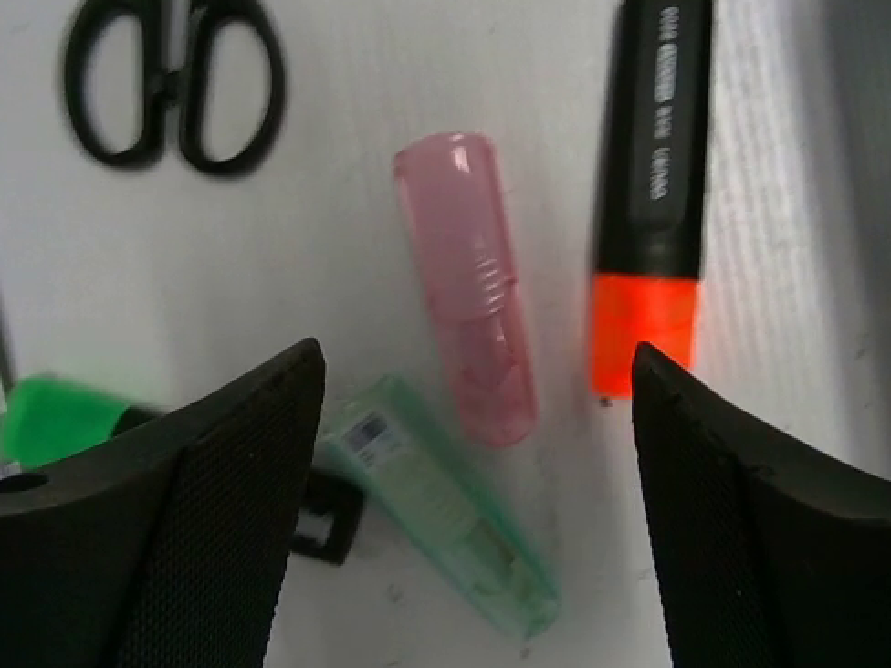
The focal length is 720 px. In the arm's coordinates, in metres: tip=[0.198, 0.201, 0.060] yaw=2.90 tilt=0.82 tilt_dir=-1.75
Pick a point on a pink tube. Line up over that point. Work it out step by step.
Pink tube: pixel (470, 289)
Spot straight below the gripper: (492, 329)
Error right in the image ≈ -0.007 m
Error up in the image ≈ 0.011 m
Image right, in the arm's axes = (cos(yaw), sin(yaw)) = (cos(2.90), sin(2.90)) = (-0.971, 0.239)
Image up, in the arm's axes = (-sin(yaw), cos(yaw)) = (-0.239, -0.971)
Move = error right * image right + error up * image up = -0.007 * (-0.971, 0.239) + 0.011 * (-0.239, -0.971) = (0.004, -0.012) m
Goal = tip + move = (0.198, 0.201) + (0.004, -0.012) = (0.202, 0.189) m
Length of the move = sqrt(0.004^2 + (-0.012)^2) = 0.013 m
Lined up to begin with (within 0.02 m)? 0.013 < 0.02, so yes
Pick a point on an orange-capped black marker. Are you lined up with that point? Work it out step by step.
Orange-capped black marker: pixel (654, 179)
Spot straight below the gripper: (492, 329)
Error right in the image ≈ 0.041 m
Error up in the image ≈ 0.040 m
Image right, in the arm's axes = (cos(yaw), sin(yaw)) = (cos(2.90), sin(2.90)) = (-0.971, 0.239)
Image up, in the arm's axes = (-sin(yaw), cos(yaw)) = (-0.239, -0.971)
Move = error right * image right + error up * image up = 0.041 * (-0.971, 0.239) + 0.040 * (-0.239, -0.971) = (-0.049, -0.029) m
Goal = tip + move = (0.198, 0.201) + (-0.049, -0.029) = (0.149, 0.172) m
Length of the move = sqrt((-0.049)^2 + (-0.029)^2) = 0.057 m
Lined up (within 0.02 m)? 0.057 >= 0.02, so no
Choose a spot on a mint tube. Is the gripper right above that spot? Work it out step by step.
Mint tube: pixel (440, 508)
Spot straight below the gripper: (492, 329)
Error right in the image ≈ -0.014 m
Error up in the image ≈ -0.049 m
Image right, in the arm's axes = (cos(yaw), sin(yaw)) = (cos(2.90), sin(2.90)) = (-0.971, 0.239)
Image up, in the arm's axes = (-sin(yaw), cos(yaw)) = (-0.239, -0.971)
Move = error right * image right + error up * image up = -0.014 * (-0.971, 0.239) + (-0.049) * (-0.239, -0.971) = (0.025, 0.044) m
Goal = tip + move = (0.198, 0.201) + (0.025, 0.044) = (0.223, 0.245) m
Length of the move = sqrt(0.025^2 + 0.044^2) = 0.051 m
Lined up (within 0.02 m)? 0.051 >= 0.02, so no
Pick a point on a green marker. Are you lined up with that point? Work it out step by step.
Green marker: pixel (57, 418)
Spot straight below the gripper: (492, 329)
Error right in the image ≈ -0.124 m
Error up in the image ≈ -0.027 m
Image right, in the arm's axes = (cos(yaw), sin(yaw)) = (cos(2.90), sin(2.90)) = (-0.971, 0.239)
Image up, in the arm's axes = (-sin(yaw), cos(yaw)) = (-0.239, -0.971)
Move = error right * image right + error up * image up = -0.124 * (-0.971, 0.239) + (-0.027) * (-0.239, -0.971) = (0.127, -0.003) m
Goal = tip + move = (0.198, 0.201) + (0.127, -0.003) = (0.325, 0.198) m
Length of the move = sqrt(0.127^2 + (-0.003)^2) = 0.127 m
Lined up (within 0.02 m)? 0.127 >= 0.02, so no
